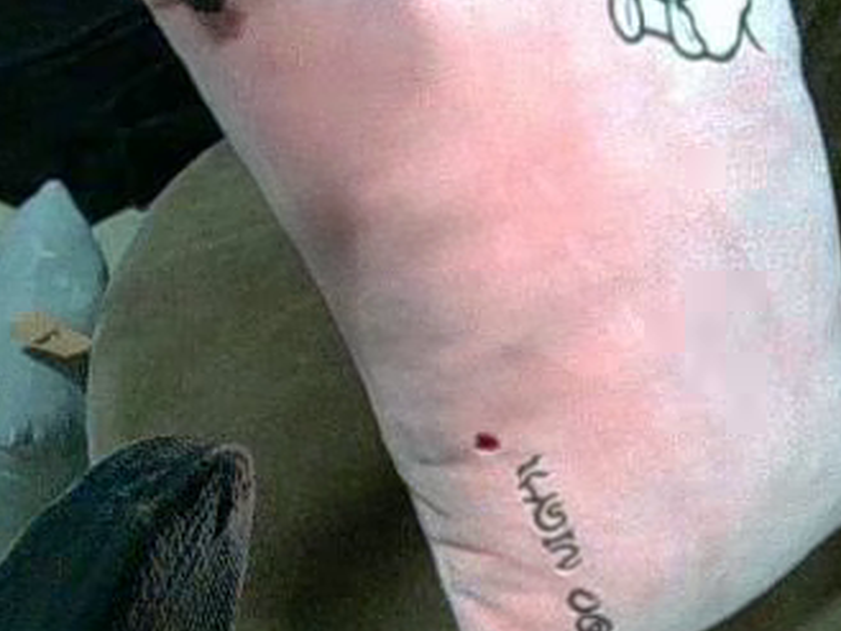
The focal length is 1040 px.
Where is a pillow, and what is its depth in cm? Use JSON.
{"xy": [530, 139], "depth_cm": 41.0}
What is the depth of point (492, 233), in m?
0.42
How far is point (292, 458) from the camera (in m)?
0.58
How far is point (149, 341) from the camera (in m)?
0.66
